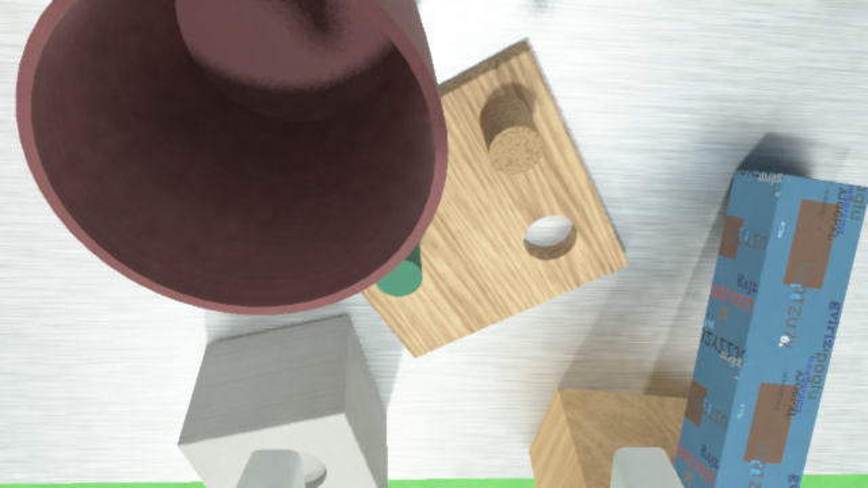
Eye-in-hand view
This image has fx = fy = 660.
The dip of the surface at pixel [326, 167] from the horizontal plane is 87 deg.
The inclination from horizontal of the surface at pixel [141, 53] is 87 deg.
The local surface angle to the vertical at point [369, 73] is 90 deg.
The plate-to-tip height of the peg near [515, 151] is 2.9cm.
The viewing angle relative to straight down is 36 deg.
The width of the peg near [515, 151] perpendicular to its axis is 2.1cm.
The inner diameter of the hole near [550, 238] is 2.6cm.
